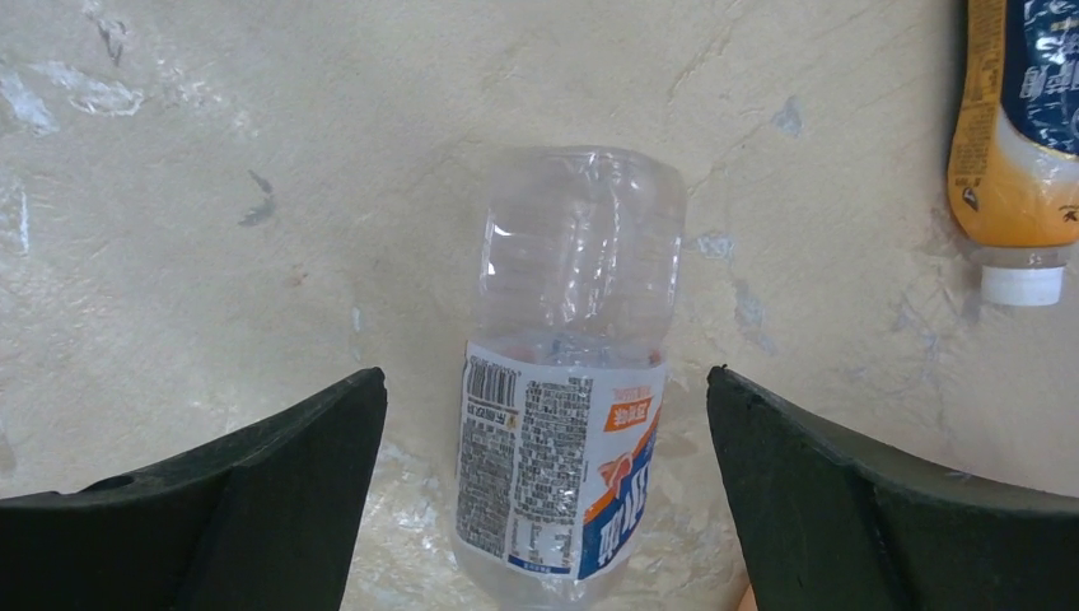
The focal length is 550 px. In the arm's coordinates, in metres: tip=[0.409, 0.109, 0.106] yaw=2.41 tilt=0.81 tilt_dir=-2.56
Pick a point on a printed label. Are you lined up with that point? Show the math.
Printed label: at (560, 423)
Spot straight below the gripper: (521, 394)
Error right in the picture ≈ 0.012 m
Error up in the picture ≈ -0.009 m
Picture right, in the arm's axes = (cos(yaw), sin(yaw)) = (cos(2.41), sin(2.41)) = (-0.744, 0.668)
Picture up, in the arm's axes = (-sin(yaw), cos(yaw)) = (-0.668, -0.744)
Move = error right · picture right + error up · picture up = 0.012 · (-0.744, 0.668) + (-0.009) · (-0.668, -0.744) = (-0.003, 0.015) m
New position = tip + move = (0.409, 0.109) + (-0.003, 0.015) = (0.406, 0.124) m
Length of the move = √((-0.003)² + 0.015²) = 0.015 m
Lined up (within 0.02 m)? 0.015 < 0.02, so yes
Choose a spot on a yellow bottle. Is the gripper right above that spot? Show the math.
Yellow bottle: at (1013, 166)
Spot straight below the gripper: (521, 394)
Error right in the picture ≈ 0.226 m
Error up in the picture ≈ 0.088 m
Picture right, in the arm's axes = (cos(yaw), sin(yaw)) = (cos(2.41), sin(2.41)) = (-0.744, 0.668)
Picture up, in the arm's axes = (-sin(yaw), cos(yaw)) = (-0.668, -0.744)
Move = error right · picture right + error up · picture up = 0.226 · (-0.744, 0.668) + 0.088 · (-0.668, -0.744) = (-0.227, 0.085) m
New position = tip + move = (0.409, 0.109) + (-0.227, 0.085) = (0.182, 0.194) m
Length of the move = √((-0.227)² + 0.085²) = 0.242 m
Lined up (within 0.02 m)? 0.242 ≥ 0.02, so no
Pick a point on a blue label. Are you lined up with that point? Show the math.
Blue label: at (1040, 92)
Spot straight below the gripper: (521, 394)
Error right in the picture ≈ 0.227 m
Error up in the picture ≈ 0.117 m
Picture right, in the arm's axes = (cos(yaw), sin(yaw)) = (cos(2.41), sin(2.41)) = (-0.744, 0.668)
Picture up, in the arm's axes = (-sin(yaw), cos(yaw)) = (-0.668, -0.744)
Move = error right · picture right + error up · picture up = 0.227 · (-0.744, 0.668) + 0.117 · (-0.668, -0.744) = (-0.247, 0.065) m
New position = tip + move = (0.409, 0.109) + (-0.247, 0.065) = (0.162, 0.174) m
Length of the move = √((-0.247)² + 0.065²) = 0.255 m
Lined up (within 0.02 m)? 0.255 ≥ 0.02, so no
